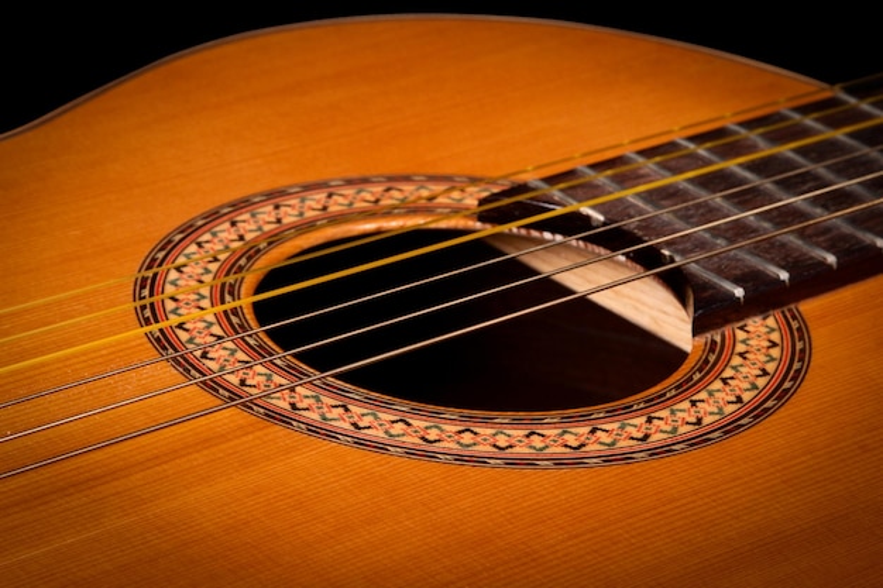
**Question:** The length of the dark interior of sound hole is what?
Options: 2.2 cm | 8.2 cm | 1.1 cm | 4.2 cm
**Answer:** 8.2 cm

